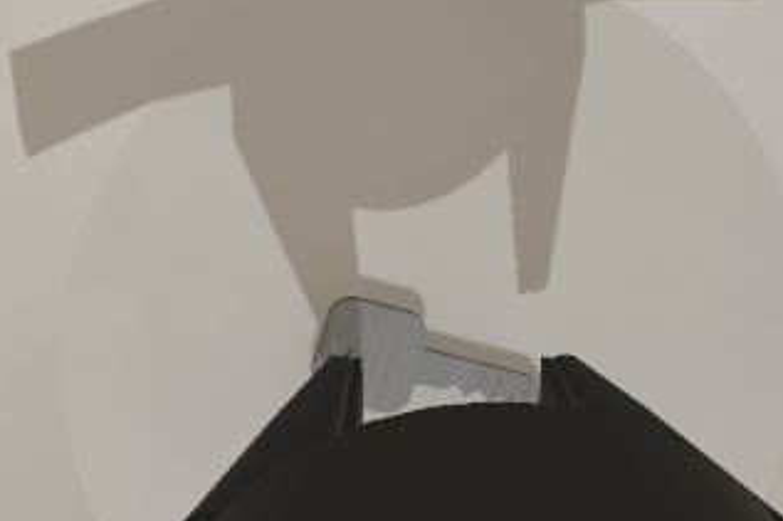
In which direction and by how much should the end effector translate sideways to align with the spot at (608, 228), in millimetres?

32 millimetres right

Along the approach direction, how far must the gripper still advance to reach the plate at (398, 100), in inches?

about 0.9 inches

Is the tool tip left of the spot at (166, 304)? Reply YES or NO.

NO

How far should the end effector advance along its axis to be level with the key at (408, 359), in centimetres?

about 0.8 centimetres

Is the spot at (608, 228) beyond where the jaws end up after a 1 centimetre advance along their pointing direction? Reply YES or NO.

YES

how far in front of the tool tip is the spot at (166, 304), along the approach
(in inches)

about 0.3 inches

